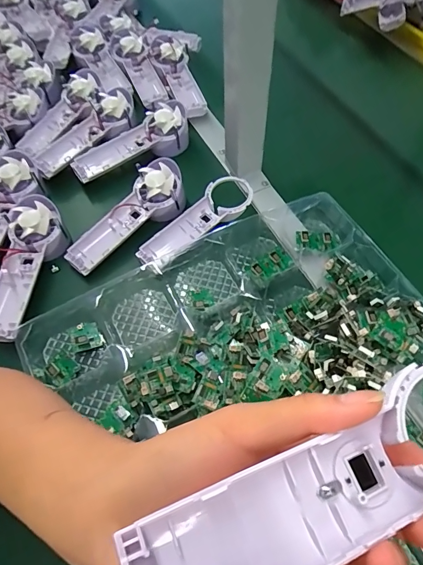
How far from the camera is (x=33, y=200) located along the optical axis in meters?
0.473

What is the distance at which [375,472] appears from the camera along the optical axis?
0.158 metres

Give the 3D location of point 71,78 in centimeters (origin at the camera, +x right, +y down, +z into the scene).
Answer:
(-20.8, -30.3, 60.0)

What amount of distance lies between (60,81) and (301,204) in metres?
0.411

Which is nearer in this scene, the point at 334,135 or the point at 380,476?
the point at 380,476

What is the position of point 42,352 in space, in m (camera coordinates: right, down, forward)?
(-0.181, 0.076, 0.420)

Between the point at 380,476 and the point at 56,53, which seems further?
the point at 56,53

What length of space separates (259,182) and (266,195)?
0.020 m

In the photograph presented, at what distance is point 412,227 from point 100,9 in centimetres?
76.0

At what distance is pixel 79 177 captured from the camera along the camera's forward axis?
52.9 cm

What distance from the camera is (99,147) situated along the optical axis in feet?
1.817

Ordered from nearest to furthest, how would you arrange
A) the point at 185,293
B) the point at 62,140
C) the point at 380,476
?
the point at 380,476 < the point at 185,293 < the point at 62,140

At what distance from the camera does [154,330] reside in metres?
0.422

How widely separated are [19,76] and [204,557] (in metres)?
0.700

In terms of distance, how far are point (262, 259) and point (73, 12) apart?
0.603 metres

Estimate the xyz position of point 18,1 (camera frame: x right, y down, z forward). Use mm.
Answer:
(-341, -497, 721)

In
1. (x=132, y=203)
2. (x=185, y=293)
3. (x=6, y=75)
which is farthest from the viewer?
(x=6, y=75)

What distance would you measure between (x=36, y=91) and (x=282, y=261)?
44.4 centimetres

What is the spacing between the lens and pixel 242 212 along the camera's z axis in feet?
1.615

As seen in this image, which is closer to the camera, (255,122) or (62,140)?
(255,122)

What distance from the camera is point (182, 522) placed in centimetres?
13.7

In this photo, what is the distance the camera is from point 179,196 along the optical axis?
0.501 metres

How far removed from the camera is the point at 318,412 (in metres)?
0.152
